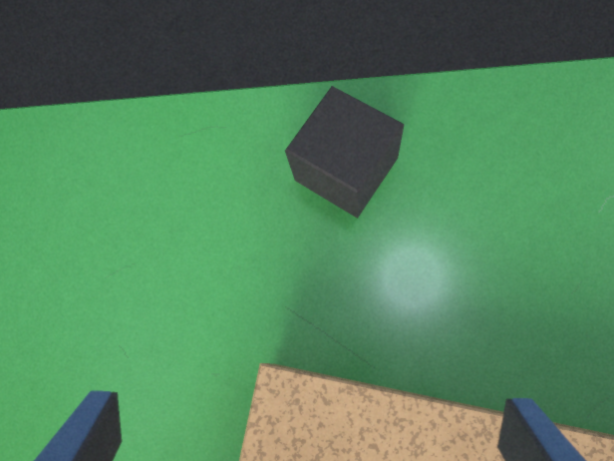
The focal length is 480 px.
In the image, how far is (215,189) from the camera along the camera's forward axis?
21.1 centimetres

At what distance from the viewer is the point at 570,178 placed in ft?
0.645

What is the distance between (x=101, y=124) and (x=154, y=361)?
0.114 metres

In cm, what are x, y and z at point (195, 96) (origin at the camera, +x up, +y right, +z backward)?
(6.3, -5.3, -22.5)

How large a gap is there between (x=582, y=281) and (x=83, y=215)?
21.0 centimetres

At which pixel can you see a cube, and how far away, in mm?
(345, 151), 175 mm

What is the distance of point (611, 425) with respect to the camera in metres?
0.171

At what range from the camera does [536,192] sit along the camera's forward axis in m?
0.197

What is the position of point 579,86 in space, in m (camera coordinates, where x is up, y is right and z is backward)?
(0.062, 0.118, -0.207)

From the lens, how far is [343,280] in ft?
0.638

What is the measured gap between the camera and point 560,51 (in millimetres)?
1173

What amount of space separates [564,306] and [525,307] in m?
0.014

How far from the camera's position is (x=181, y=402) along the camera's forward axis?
0.188 m

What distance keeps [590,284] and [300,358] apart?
0.115 m

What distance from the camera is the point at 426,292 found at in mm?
190
